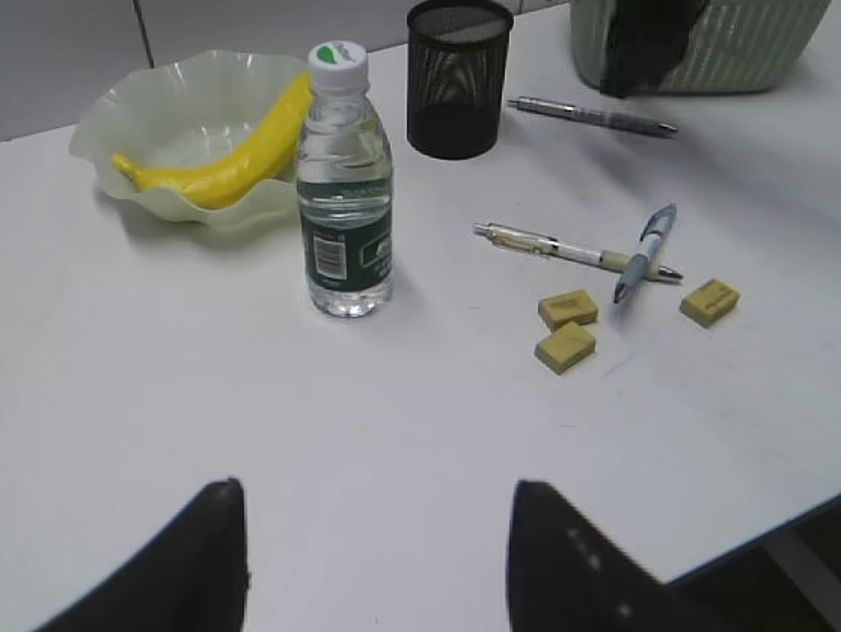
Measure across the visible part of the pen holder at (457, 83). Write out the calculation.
Physical span: about 7.6 cm
Edge pixels: (407, 79), (504, 79)
Apparent span = 504 - 407 = 97 px
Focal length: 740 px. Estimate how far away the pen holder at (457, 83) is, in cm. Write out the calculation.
Distance from the camera = focal length * physical span / apparent span = 740 * 7.6 / 97 = 58.0 cm
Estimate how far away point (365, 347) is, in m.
0.473
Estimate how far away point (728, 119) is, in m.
0.641
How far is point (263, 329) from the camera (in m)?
0.487
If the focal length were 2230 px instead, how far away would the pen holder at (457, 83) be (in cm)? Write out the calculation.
Distance from the camera = focal length * physical span / apparent span = 2230 * 7.6 / 97 = 174.7 cm
